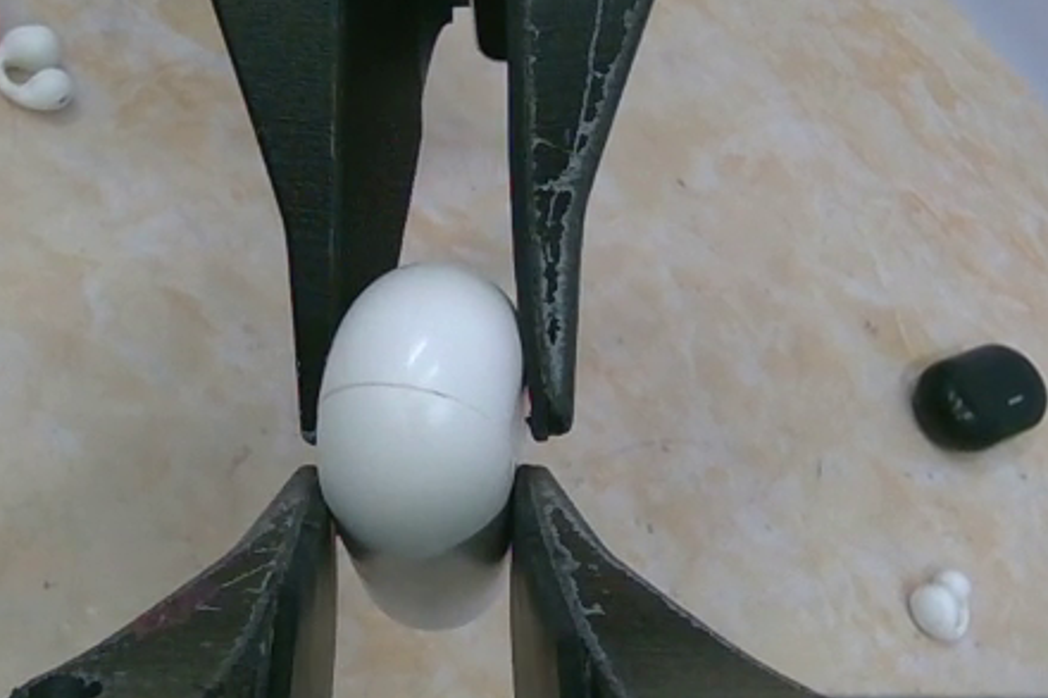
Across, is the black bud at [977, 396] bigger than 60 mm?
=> No
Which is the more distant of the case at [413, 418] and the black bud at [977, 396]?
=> black bud
